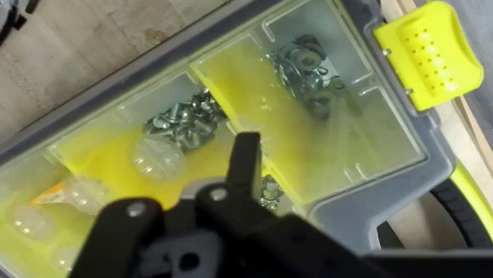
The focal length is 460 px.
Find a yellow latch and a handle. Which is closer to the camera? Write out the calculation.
Yellow latch: at (430, 57), depth ≈ 21.2 cm
Handle: at (465, 209), depth ≈ 30.1 cm
Depths: 21.2 < 30.1
Answer: yellow latch
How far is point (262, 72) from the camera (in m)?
0.233
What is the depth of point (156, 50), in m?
0.236
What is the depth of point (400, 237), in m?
0.417
